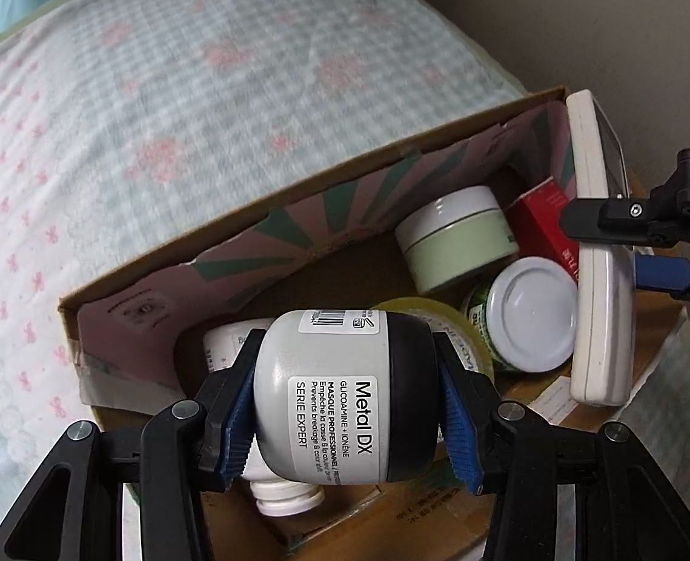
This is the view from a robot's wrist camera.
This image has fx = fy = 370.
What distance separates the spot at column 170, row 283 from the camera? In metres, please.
0.159 m
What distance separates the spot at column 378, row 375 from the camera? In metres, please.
0.088 m
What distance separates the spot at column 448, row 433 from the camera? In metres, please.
0.090 m
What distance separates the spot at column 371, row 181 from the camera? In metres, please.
0.174 m
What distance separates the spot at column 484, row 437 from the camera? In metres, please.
0.072 m
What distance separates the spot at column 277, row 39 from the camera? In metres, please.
0.298 m
